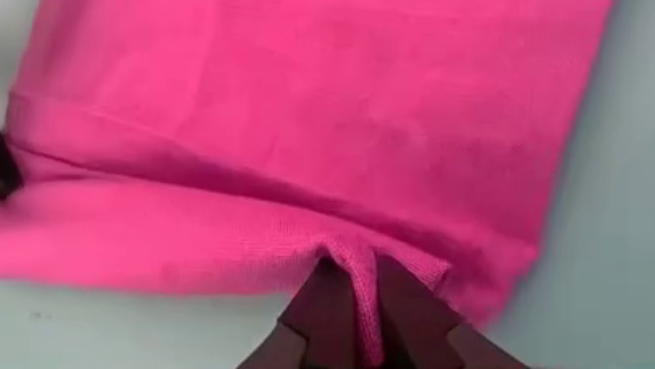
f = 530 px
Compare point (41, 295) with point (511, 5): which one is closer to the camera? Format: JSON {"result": "point (511, 5)"}
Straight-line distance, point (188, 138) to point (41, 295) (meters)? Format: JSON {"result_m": 0.106}
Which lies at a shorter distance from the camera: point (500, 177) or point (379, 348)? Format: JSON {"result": "point (379, 348)"}
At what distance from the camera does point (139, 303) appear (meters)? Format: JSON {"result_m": 0.192}
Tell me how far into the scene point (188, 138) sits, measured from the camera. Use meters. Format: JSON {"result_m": 0.179}
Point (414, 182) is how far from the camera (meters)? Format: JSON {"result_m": 0.148}
